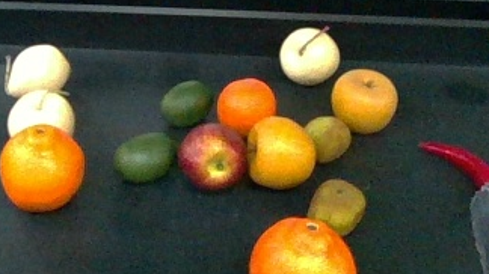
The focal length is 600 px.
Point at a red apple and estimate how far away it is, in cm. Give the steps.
Position in the image: (212, 155)
Edges: (178, 157), (245, 157)
Span in the image = 245 - 178 = 67 px
Actual span ~ 7.9 cm
Depth = focal length * actual span / span in the image = 600 * 7.9 / 67 = 70.7 cm
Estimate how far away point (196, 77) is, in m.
0.943
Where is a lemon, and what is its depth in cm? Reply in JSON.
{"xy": [281, 151], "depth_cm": 70.7}
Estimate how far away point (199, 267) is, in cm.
62.6
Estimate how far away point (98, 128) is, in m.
0.834
